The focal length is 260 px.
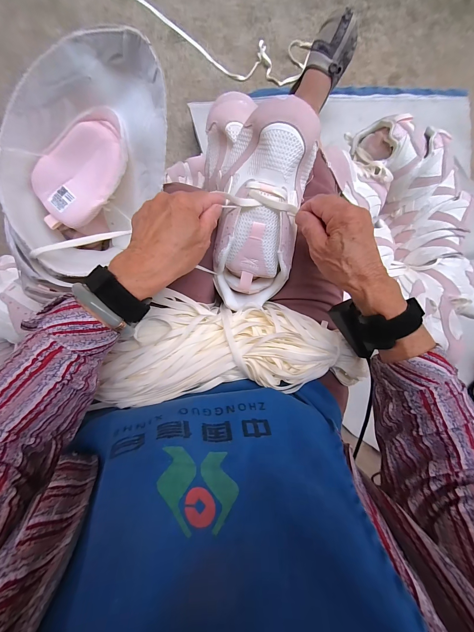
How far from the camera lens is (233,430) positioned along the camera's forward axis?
9.83 inches

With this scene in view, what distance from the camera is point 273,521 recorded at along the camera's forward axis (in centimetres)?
18.7

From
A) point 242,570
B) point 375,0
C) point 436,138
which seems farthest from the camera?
point 375,0

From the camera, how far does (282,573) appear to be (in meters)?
0.157

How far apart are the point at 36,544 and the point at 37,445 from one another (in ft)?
0.260

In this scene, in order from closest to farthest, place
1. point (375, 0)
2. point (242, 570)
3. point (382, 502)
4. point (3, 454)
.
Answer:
point (242, 570)
point (3, 454)
point (382, 502)
point (375, 0)

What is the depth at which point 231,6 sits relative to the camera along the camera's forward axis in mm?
627

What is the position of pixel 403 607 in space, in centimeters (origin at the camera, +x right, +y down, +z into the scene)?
(9.4, 16.4, 14.5)

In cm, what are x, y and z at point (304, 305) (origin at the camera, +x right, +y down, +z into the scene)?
(9.9, -1.6, 37.9)

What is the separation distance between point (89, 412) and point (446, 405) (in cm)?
39.6

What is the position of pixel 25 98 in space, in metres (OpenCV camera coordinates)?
(-0.195, -0.201, 0.238)

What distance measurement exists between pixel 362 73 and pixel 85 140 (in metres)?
0.766

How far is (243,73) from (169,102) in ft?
0.659

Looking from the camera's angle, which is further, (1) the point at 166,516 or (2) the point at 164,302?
(2) the point at 164,302

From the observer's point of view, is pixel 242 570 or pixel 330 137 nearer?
pixel 242 570

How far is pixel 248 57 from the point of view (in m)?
0.644

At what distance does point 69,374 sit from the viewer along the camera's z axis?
8.30 inches

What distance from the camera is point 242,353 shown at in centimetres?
31.9

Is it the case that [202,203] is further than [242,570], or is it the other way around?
[202,203]

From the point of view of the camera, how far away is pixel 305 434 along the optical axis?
0.862 ft

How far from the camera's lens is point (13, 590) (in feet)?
0.445

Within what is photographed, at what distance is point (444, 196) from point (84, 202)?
705 mm

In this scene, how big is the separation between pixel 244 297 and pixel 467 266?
0.570m
